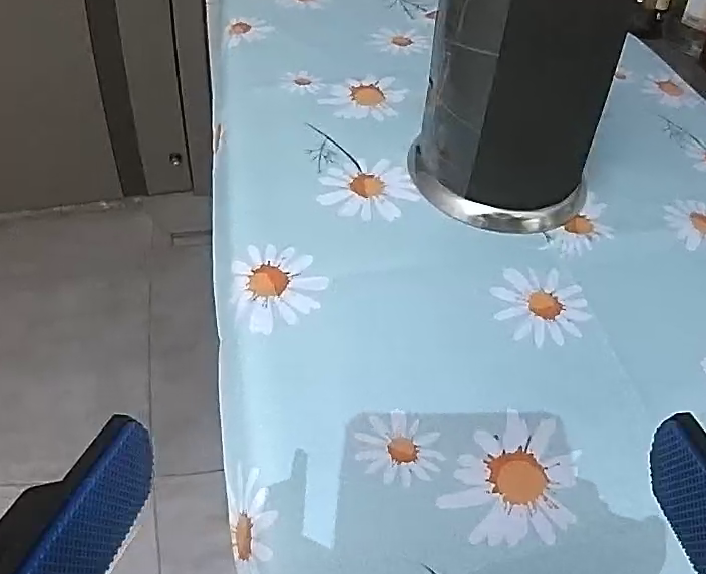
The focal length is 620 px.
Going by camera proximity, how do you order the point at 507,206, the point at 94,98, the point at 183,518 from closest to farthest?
the point at 507,206, the point at 183,518, the point at 94,98

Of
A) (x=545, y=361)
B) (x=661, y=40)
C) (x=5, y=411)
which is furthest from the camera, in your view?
(x=5, y=411)

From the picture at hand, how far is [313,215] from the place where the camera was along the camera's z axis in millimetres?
363

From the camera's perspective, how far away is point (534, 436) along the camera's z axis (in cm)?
27.3

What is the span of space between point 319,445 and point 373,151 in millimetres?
216

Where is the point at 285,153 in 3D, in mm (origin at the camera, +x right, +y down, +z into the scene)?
(-46, -88, 403)

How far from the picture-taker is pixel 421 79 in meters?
0.47

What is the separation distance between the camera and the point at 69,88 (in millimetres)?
1320

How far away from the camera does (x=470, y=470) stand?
261 mm

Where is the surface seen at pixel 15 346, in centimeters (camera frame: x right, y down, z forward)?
(-80.1, 15.1, 130.9)

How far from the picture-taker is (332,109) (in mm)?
438

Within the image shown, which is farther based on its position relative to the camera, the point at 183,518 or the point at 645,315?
the point at 183,518

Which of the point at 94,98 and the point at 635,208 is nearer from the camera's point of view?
the point at 635,208

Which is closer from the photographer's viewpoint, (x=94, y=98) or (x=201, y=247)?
(x=94, y=98)

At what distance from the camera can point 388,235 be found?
35.6 cm

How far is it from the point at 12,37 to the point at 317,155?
3.892 ft

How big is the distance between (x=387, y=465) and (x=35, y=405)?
1.21 m

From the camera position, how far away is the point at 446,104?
0.34m

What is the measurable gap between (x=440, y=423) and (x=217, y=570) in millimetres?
920

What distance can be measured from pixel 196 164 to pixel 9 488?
0.93 m

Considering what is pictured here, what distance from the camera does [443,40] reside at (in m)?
0.32

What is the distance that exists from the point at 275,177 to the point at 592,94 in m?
0.20

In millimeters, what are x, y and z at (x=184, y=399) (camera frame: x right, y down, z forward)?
(-356, 239, 1256)
